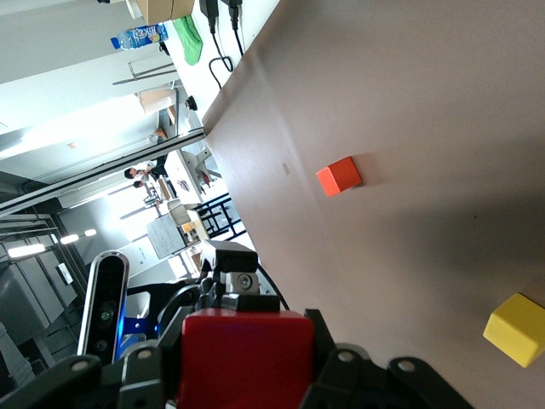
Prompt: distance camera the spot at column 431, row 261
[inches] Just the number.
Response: 19

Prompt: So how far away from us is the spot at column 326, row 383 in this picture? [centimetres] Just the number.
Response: 10

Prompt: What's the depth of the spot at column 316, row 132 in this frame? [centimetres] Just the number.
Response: 63

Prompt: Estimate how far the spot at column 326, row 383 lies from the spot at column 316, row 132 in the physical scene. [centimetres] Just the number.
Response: 57

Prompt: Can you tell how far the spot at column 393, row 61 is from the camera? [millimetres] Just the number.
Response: 402

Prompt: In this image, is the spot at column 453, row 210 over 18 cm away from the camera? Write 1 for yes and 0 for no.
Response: 1

